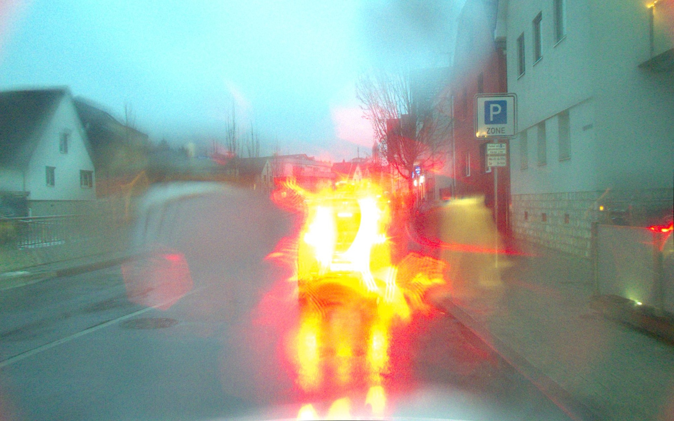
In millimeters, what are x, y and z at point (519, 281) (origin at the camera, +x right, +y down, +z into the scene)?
(3155, 1269, 10124)

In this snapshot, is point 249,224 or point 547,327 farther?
point 249,224

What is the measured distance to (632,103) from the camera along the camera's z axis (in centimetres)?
1206

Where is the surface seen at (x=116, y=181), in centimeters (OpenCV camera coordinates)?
(-2187, -232, 5480)

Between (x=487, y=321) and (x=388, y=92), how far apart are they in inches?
536

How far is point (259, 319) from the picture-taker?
7.65 metres

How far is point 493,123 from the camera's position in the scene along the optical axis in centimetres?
1202

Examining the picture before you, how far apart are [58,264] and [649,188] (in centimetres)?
1316

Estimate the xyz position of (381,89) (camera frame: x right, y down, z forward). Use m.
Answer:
(1.31, -3.71, 18.78)

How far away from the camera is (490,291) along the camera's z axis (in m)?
9.47

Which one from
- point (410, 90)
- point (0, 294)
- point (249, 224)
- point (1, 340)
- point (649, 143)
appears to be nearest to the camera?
point (1, 340)

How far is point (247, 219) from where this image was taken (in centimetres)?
3294

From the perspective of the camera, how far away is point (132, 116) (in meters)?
29.7

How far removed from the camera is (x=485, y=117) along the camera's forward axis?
1201cm

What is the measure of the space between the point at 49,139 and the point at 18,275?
1286 inches

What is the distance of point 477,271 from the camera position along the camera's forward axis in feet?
39.3

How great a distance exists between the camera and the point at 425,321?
24.2 ft

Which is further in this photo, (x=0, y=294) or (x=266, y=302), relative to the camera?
(x=0, y=294)

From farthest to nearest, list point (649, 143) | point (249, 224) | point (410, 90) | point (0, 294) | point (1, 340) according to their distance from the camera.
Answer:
point (249, 224) → point (410, 90) → point (649, 143) → point (0, 294) → point (1, 340)

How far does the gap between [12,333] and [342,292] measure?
190 inches

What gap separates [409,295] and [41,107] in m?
39.2

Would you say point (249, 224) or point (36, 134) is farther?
point (36, 134)

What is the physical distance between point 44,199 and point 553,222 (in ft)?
115
